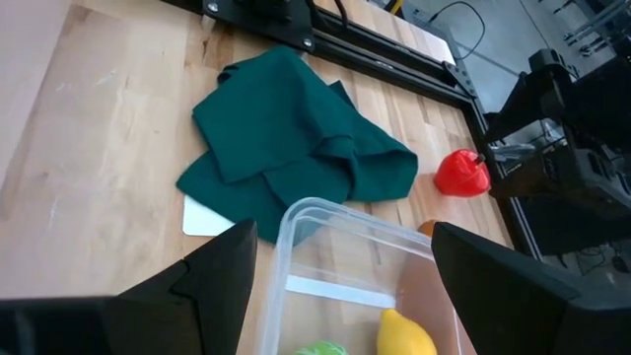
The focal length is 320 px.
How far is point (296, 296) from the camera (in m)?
0.25
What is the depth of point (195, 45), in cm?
31.1
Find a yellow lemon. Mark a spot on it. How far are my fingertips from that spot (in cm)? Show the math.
Where the fingertips would meet: at (344, 235), depth ~ 10.9 cm
Yellow lemon: at (404, 339), depth ~ 23.7 cm
Forward = object depth - fingertip depth = 23.7 - 10.9 = 12.8 cm
Right of the fingertips ~ 5.7 cm
Down from the fingertips ~ 9.9 cm
Distance = sqrt(forward**2 + right**2 + down**2) = sqrt(12.8**2 + 5.7**2 + 9.9**2) = 17.2 cm
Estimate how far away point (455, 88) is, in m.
0.52
